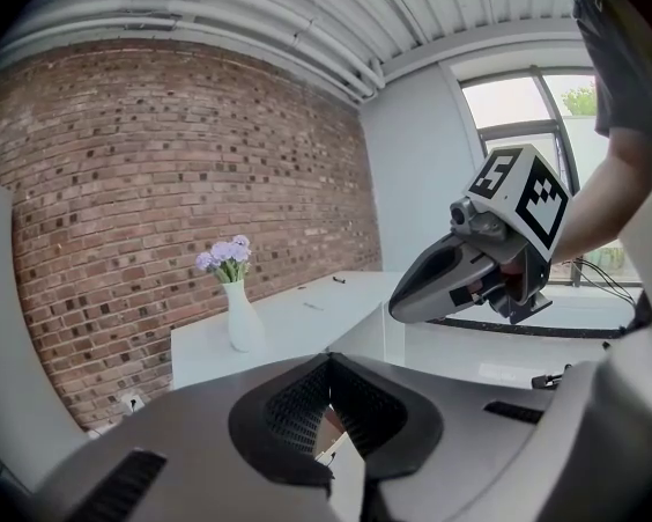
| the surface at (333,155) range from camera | 145 cm |
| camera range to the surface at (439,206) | 148 cm |
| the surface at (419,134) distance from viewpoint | 143 cm |
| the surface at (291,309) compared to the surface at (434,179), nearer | the surface at (291,309) |
